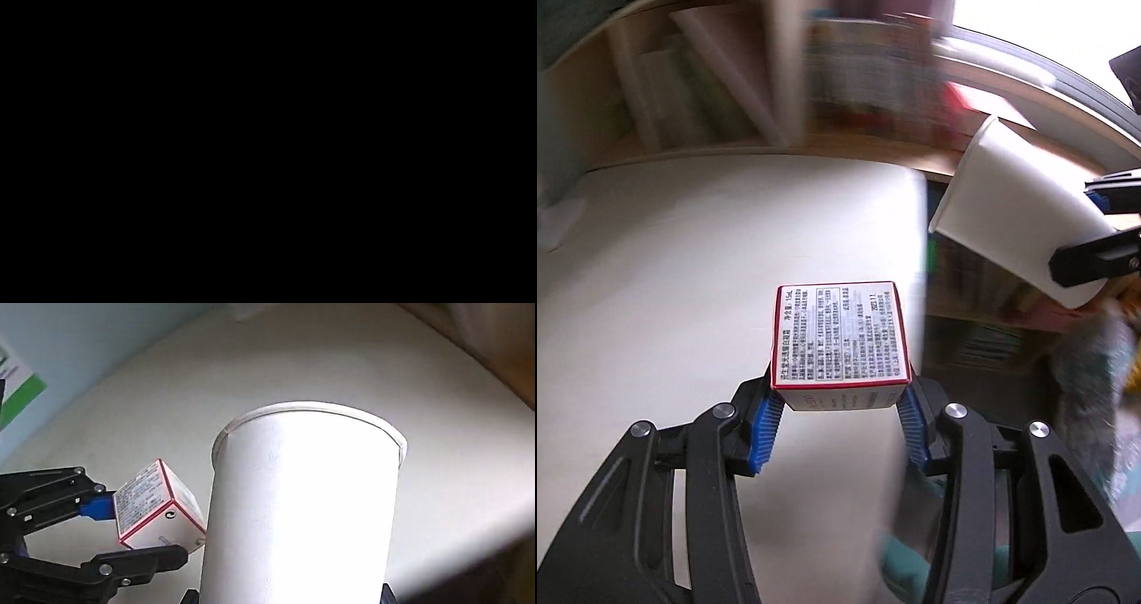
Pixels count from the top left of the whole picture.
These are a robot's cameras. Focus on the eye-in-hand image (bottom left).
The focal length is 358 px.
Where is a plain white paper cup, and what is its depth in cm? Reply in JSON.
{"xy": [299, 559], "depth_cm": 9.5}
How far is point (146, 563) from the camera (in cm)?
16.8
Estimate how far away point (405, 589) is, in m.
0.216
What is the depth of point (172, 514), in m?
0.176
